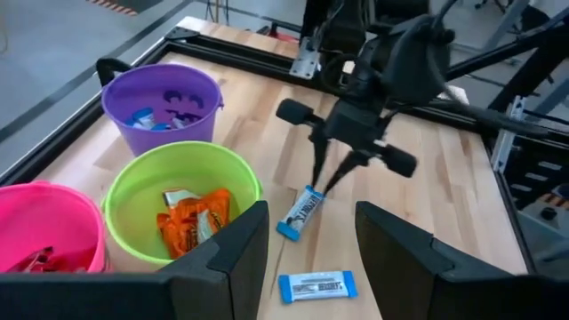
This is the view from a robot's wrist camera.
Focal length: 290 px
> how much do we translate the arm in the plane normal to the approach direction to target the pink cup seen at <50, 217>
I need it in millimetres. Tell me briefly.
About 255 millimetres to the left and 98 millimetres down.
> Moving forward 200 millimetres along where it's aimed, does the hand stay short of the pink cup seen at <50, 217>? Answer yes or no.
No
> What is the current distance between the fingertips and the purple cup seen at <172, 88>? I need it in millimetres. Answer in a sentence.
Distance is 412 millimetres.
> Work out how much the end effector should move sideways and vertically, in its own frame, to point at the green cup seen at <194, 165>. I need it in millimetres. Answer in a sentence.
The alignment correction needed for the green cup seen at <194, 165> in the tool frame is 125 millimetres to the left and 69 millimetres down.
